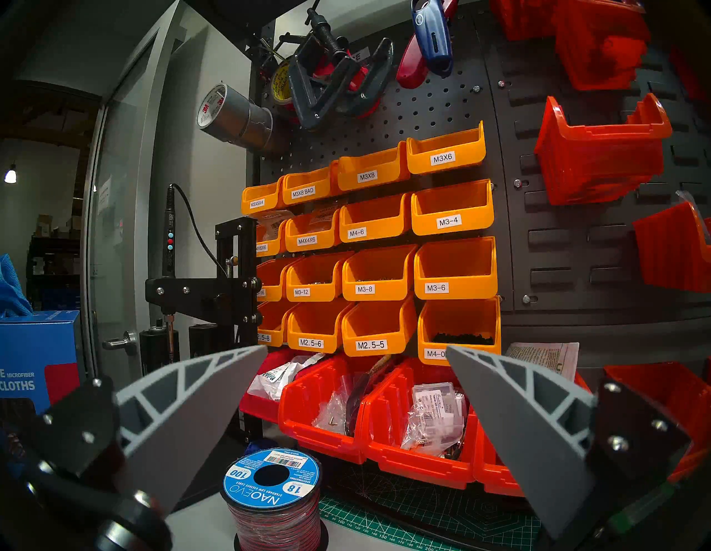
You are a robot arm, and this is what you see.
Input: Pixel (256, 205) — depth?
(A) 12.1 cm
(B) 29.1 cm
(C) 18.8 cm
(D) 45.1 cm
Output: D
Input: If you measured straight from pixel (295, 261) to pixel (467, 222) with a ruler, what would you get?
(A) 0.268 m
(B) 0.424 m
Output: A
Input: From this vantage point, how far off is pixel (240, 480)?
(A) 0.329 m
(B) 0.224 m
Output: B
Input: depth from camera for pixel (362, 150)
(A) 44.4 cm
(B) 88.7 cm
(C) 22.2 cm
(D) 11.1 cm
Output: A
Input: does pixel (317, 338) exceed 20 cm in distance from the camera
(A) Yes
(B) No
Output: A
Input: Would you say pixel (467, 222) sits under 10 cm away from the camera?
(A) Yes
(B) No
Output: B
